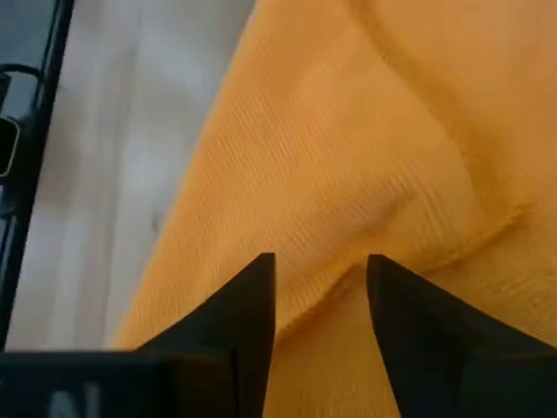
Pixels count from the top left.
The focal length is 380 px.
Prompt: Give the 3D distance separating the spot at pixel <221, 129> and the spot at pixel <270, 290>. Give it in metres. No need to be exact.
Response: 0.09 metres

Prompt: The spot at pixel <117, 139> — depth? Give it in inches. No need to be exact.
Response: 9 inches

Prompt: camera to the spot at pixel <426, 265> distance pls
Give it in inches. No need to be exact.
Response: 4 inches

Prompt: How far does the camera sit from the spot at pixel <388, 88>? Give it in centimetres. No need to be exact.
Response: 13 centimetres

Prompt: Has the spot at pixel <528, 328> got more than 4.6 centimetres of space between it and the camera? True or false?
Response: True

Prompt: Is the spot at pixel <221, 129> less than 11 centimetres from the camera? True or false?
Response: False

